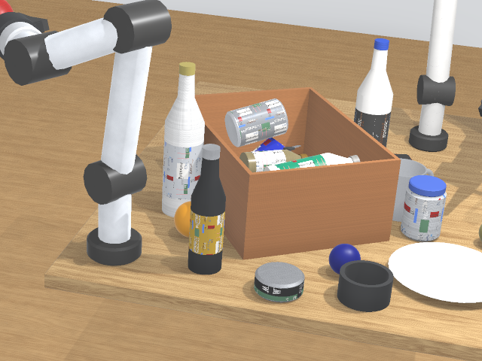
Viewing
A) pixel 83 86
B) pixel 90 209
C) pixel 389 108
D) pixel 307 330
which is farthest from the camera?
pixel 83 86

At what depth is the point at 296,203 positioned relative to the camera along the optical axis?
5.944ft

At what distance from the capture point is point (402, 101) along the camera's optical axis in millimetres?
5324

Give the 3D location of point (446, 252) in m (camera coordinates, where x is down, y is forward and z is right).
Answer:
(0.134, 1.878, 0.383)

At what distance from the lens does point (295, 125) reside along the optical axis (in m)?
2.208

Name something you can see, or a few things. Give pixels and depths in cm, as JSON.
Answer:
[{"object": "bottle", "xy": [182, 144], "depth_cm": 189.0}, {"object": "ball", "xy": [343, 256], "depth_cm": 176.3}]

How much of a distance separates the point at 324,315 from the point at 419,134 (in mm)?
798

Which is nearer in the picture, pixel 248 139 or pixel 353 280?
pixel 353 280

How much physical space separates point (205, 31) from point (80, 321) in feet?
10.964

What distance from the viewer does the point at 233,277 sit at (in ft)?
5.788

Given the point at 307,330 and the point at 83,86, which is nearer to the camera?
the point at 307,330

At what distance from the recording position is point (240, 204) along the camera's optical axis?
5.931ft

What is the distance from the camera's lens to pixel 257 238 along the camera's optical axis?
1.814 m

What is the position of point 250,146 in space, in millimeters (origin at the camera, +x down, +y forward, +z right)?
(-75, 2189, 20)

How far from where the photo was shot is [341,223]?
1868 mm

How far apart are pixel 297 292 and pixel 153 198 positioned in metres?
0.454

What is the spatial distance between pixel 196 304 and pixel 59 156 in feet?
9.216

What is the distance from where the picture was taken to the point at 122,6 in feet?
5.143
